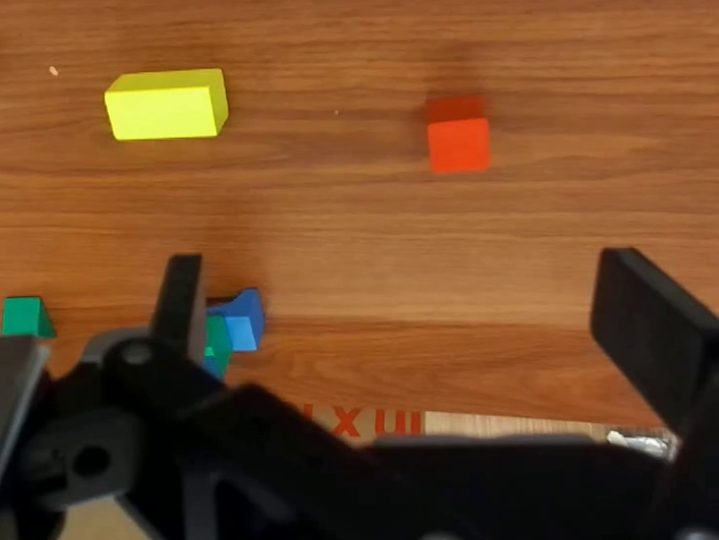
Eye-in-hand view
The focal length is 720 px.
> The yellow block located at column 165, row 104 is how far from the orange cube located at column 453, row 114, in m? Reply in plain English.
Straight-line distance, the orange cube located at column 453, row 114 to the yellow block located at column 165, row 104: 0.152 meters.
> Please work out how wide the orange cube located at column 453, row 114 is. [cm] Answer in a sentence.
Width-wise, the orange cube located at column 453, row 114 comes in at 3.0 centimeters.
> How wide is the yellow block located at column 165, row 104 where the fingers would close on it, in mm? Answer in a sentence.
To fit around the yellow block located at column 165, row 104, the fingers should spread 36 millimeters.
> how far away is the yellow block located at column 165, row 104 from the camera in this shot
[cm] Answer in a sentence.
The depth of the yellow block located at column 165, row 104 is 38.7 centimeters.
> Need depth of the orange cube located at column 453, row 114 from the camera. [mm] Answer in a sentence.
The orange cube located at column 453, row 114 sits 376 millimeters from the camera.
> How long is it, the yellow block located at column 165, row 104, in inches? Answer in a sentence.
In real life, the yellow block located at column 165, row 104 is about 2.6 inches long.
